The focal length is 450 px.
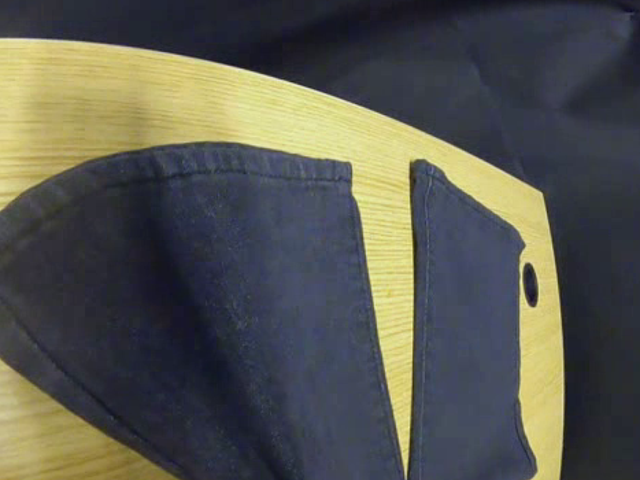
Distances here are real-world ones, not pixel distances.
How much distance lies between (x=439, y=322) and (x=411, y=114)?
1.910ft

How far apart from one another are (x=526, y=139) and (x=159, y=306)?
0.764 metres

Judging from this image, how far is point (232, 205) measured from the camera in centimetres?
20.8

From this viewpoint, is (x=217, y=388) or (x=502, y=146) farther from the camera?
(x=502, y=146)

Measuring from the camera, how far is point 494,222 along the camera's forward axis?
459 mm

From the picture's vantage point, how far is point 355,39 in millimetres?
705

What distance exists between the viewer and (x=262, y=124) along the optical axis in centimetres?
25.1

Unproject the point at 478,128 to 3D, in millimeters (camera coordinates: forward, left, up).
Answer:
(763, -289, 250)

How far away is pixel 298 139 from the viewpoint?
0.268 meters

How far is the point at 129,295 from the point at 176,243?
0.109 ft

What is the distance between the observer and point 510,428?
1.304ft

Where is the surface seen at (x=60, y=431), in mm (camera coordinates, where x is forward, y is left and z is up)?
(129, 99, -76)

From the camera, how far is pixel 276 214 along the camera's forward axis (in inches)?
8.92

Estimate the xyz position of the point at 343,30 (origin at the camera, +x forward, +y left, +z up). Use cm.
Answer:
(67.4, -4.2, 41.3)

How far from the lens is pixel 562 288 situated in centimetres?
68.8

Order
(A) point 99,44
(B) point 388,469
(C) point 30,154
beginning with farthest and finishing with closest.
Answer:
(B) point 388,469, (A) point 99,44, (C) point 30,154

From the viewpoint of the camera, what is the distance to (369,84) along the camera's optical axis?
0.780 meters

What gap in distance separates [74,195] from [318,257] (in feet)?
0.435

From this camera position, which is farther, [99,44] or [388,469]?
[388,469]

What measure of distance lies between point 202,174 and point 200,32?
53.7 cm

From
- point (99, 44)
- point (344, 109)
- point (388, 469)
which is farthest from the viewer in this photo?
point (344, 109)

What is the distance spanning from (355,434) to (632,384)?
60.2cm

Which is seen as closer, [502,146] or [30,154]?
[30,154]
